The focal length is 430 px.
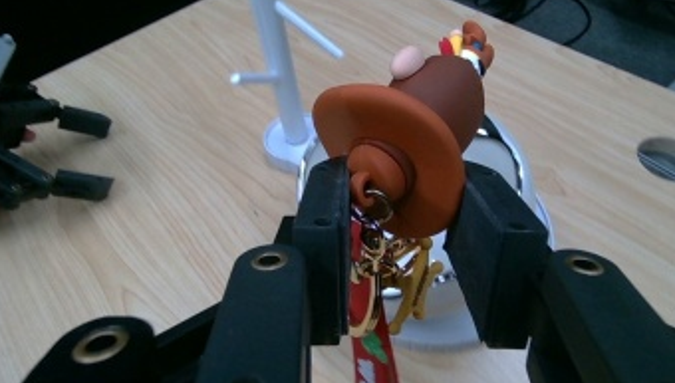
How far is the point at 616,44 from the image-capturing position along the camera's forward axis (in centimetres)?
132.8

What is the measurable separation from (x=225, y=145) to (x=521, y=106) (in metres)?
0.28

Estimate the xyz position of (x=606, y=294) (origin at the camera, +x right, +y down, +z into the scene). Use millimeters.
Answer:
(38, 15, 59)

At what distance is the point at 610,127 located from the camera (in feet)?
1.17

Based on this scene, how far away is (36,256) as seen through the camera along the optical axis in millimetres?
354

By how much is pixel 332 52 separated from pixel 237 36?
10.58 inches

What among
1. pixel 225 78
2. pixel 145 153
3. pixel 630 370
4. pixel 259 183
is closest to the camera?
pixel 630 370

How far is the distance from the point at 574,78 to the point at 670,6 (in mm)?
1479

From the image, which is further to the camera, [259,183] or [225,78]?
[225,78]

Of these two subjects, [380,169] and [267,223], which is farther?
[267,223]

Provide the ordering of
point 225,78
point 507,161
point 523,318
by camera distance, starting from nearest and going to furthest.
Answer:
point 523,318, point 507,161, point 225,78

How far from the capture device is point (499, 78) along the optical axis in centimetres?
41.4

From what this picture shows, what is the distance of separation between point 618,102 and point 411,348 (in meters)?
0.30

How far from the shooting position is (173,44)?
519mm

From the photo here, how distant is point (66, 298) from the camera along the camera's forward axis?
0.33 m

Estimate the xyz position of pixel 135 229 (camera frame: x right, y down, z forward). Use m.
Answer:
(-0.161, 0.030, 0.358)

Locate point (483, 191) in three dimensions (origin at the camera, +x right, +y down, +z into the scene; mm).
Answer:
(29, 0, 83)

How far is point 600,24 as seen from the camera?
4.583 ft

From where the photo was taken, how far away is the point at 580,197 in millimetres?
320

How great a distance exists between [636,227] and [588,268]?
294mm

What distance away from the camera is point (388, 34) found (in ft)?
1.57

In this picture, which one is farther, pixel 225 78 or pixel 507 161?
pixel 225 78

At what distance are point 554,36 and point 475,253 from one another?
1.58 meters
